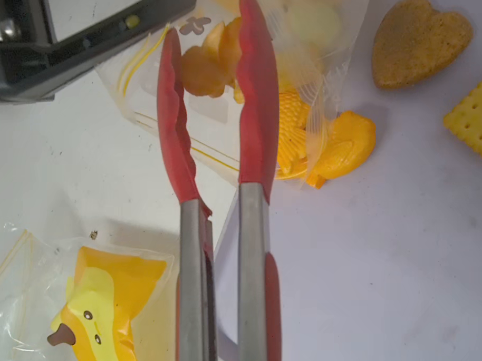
Between the brown heart-shaped cookie and the image centre, which has the larger pixel x-coordinate, the object or the centre?
the object

Is the brown heart-shaped cookie more or less of a hazard to an arm working on the left side of the view than to one on the right?
less

